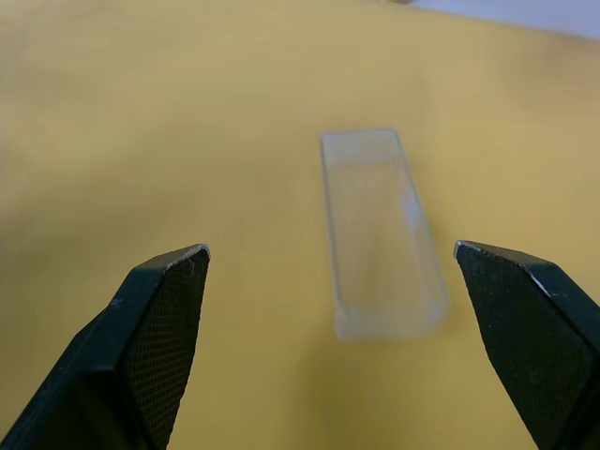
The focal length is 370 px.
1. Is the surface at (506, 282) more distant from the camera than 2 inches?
yes
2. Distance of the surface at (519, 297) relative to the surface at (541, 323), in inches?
0.3
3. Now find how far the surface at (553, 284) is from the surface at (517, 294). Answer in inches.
0.3
